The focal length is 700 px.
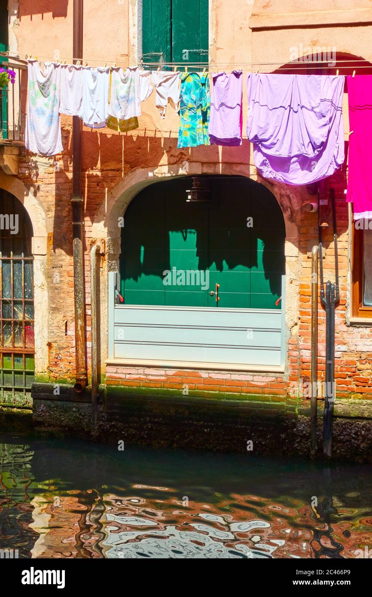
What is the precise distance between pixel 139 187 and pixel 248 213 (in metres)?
1.56

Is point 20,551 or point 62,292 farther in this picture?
point 62,292

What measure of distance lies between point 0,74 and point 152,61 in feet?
6.66

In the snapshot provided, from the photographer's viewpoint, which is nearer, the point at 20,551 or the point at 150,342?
the point at 20,551

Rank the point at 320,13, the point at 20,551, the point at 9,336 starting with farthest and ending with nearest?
1. the point at 9,336
2. the point at 320,13
3. the point at 20,551

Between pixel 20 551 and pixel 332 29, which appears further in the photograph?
pixel 332 29

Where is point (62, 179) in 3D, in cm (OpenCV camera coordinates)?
(-173, -167, 974)

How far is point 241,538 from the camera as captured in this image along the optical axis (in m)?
6.62

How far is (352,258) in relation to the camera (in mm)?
8711

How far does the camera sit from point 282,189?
29.1ft

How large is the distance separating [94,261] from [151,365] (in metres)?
1.64

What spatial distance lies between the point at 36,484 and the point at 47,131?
441 centimetres

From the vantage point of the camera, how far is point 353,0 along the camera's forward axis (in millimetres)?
8438

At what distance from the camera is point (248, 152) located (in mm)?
8969

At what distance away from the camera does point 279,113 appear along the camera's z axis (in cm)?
834

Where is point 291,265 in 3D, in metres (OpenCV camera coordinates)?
(1.35, -0.42, 8.95)

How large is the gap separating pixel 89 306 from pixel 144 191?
183 centimetres

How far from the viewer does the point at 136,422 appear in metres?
9.54

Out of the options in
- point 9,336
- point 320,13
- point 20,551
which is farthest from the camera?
point 9,336

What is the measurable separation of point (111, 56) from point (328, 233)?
377 cm

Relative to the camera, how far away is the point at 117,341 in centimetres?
980

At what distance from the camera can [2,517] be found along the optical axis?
23.4 feet

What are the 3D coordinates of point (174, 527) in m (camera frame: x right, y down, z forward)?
(-0.11, 2.27, 6.91)
